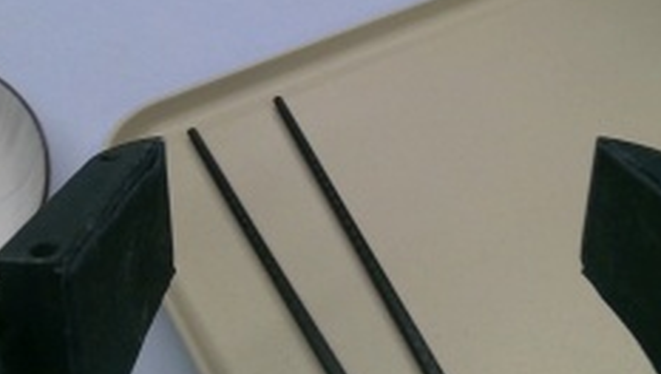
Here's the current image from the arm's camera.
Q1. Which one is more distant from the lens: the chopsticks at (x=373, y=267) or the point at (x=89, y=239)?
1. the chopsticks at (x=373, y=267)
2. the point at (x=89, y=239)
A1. 1.

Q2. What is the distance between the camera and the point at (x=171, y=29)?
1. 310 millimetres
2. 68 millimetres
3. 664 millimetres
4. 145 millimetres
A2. 1.

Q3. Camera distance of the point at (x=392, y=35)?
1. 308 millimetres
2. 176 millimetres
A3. 1.

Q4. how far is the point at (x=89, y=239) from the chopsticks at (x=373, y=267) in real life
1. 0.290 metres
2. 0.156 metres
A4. 2.

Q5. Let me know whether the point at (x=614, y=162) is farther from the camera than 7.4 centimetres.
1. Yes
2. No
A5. 1.

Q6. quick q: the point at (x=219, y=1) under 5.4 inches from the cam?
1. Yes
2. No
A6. 2.

